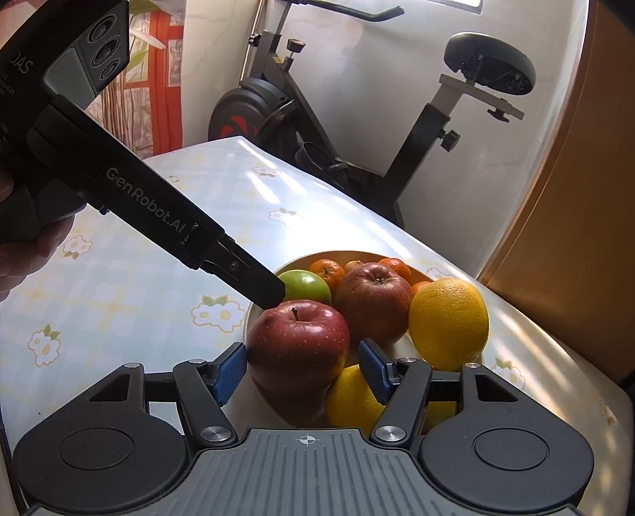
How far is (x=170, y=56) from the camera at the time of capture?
58.6 centimetres

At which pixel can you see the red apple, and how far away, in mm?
(298, 345), 139 mm

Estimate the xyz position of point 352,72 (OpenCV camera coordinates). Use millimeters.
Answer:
(177, -747, 885)

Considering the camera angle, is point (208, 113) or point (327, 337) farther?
point (208, 113)

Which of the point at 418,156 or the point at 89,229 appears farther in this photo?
the point at 418,156

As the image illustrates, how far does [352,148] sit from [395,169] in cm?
42.1

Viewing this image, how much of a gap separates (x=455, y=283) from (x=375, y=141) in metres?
0.958

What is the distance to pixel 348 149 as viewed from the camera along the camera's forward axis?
3.485 feet

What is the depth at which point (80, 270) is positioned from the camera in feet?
0.824

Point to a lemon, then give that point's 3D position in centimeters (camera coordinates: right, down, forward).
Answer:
(353, 397), at (2.7, 6.7, 15.3)

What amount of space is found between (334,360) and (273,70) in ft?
3.081

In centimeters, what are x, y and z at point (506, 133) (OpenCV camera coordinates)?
(60.9, -43.3, 66.2)

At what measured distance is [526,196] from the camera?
0.286m

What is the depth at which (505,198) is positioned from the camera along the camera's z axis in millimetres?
760

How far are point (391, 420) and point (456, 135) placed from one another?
68.8 cm

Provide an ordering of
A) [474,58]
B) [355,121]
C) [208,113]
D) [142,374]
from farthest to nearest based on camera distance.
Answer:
[208,113] → [355,121] → [474,58] → [142,374]

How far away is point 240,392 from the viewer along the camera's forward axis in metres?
0.197

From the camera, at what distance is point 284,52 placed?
0.757 metres

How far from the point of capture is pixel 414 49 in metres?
0.700
